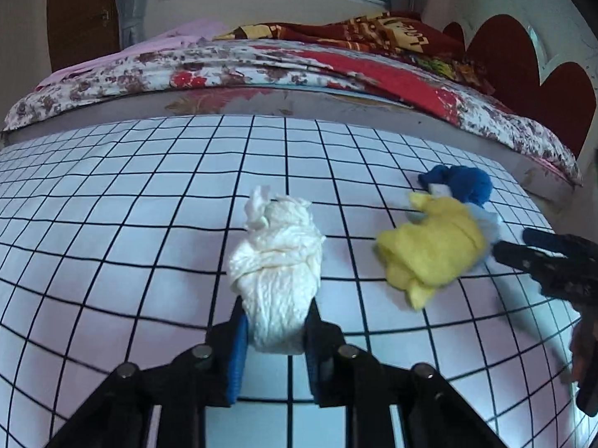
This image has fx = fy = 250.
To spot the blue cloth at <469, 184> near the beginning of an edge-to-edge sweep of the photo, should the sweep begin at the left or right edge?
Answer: Right
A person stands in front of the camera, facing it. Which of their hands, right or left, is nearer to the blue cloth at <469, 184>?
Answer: Left
